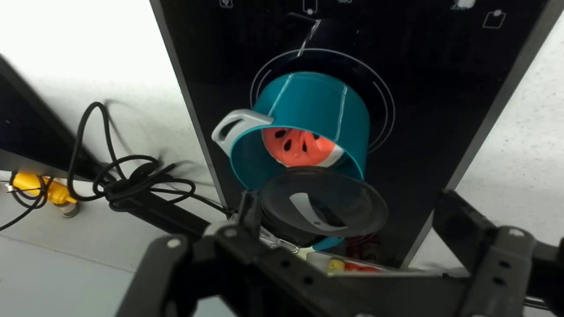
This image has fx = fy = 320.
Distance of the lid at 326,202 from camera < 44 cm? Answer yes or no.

yes

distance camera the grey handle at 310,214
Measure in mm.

296 mm

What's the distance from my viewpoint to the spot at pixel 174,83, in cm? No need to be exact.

35 cm

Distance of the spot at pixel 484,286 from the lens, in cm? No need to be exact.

8 cm

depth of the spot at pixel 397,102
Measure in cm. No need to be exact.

29 cm

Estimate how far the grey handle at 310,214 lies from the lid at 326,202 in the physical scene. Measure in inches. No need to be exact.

1 in

